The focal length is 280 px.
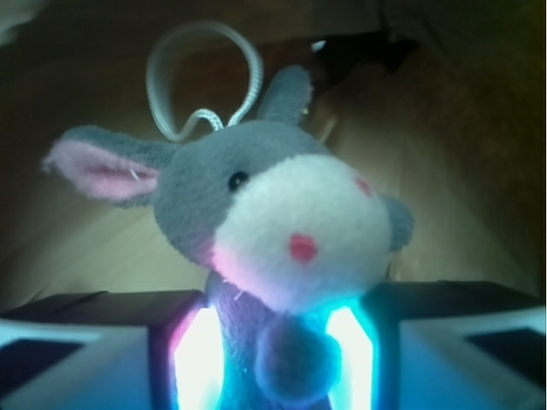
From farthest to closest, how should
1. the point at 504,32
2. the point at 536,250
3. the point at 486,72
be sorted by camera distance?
the point at 536,250
the point at 486,72
the point at 504,32

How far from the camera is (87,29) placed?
2.97 inches

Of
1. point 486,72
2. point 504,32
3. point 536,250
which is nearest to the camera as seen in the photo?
point 504,32

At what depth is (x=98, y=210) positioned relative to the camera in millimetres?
123

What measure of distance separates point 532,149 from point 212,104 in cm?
12.8

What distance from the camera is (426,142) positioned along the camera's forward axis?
0.119 metres

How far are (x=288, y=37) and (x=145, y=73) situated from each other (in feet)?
0.175

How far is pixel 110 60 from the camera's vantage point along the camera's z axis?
0.292 feet

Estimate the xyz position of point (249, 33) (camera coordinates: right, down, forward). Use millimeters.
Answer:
(-3, -53, 84)

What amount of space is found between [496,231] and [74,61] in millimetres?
173

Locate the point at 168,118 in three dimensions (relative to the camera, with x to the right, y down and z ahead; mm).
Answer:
(-39, -39, 119)

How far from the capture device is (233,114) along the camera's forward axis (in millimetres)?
122

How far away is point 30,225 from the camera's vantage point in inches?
4.45

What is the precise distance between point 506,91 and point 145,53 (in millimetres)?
124

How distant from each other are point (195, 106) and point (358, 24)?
7.1 cm

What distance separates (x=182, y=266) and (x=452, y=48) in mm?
126

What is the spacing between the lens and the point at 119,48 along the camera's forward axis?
0.085m

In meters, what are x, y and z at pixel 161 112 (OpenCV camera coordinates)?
(-0.041, -0.041, 0.117)

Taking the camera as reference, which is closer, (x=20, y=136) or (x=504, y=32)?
(x=504, y=32)

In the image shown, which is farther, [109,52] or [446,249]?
[446,249]

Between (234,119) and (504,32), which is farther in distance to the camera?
(234,119)

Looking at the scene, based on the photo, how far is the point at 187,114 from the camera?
120 millimetres

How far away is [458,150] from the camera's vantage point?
0.380 feet
